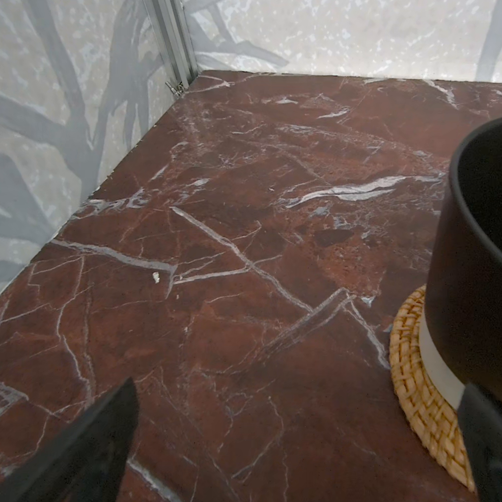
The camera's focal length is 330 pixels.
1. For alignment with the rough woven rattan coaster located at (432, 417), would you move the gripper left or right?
Right
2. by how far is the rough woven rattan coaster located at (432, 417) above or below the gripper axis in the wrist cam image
Down 5.9 cm
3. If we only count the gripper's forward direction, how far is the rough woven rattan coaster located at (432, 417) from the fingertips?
Approximately 3.6 cm
